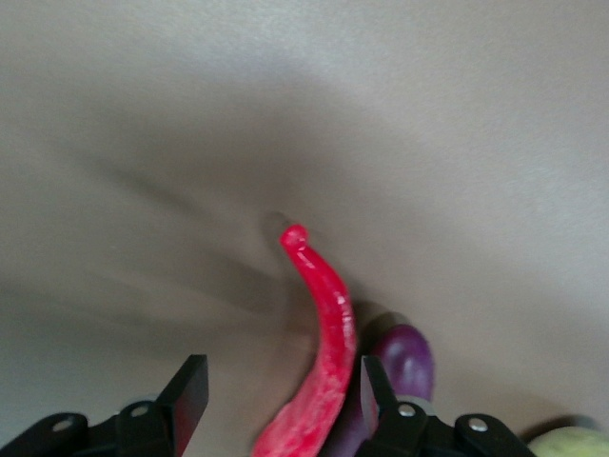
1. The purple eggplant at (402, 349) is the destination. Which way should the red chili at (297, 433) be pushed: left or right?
right
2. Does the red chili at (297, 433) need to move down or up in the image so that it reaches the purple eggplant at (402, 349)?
up
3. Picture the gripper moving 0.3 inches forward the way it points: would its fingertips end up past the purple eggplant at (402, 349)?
no
